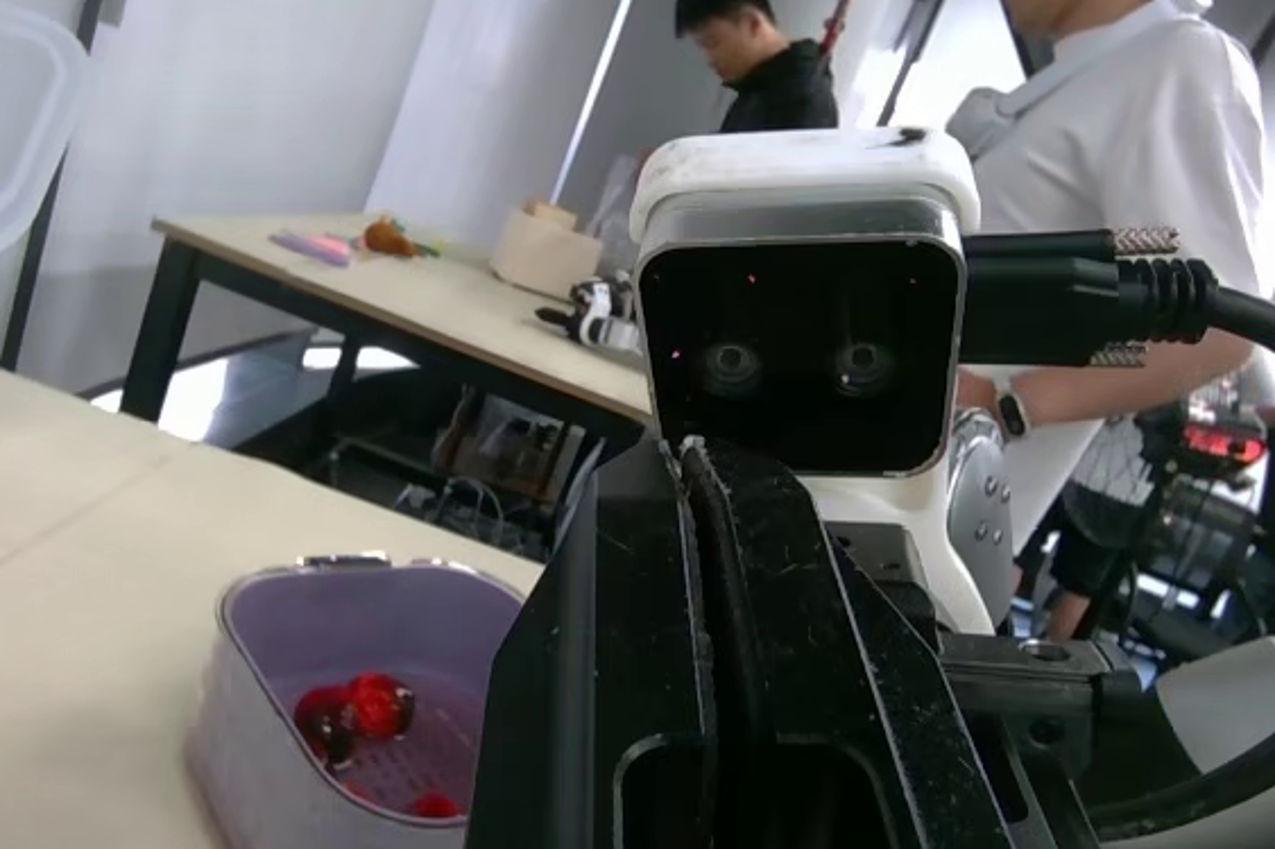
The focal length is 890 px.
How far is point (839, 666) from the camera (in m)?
0.06
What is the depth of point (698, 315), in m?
0.12
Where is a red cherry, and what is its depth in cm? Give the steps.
Location: (383, 705)
Edges: (376, 674), (390, 736)
Size in the image = √((390 - 376)² + (736 - 674)²) = 64 px
Actual size ≈ 2.7 cm
Distance = focal length × actual size / size in the image = 890 × 2.7 / 64 = 37.5 cm
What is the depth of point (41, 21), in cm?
42.0
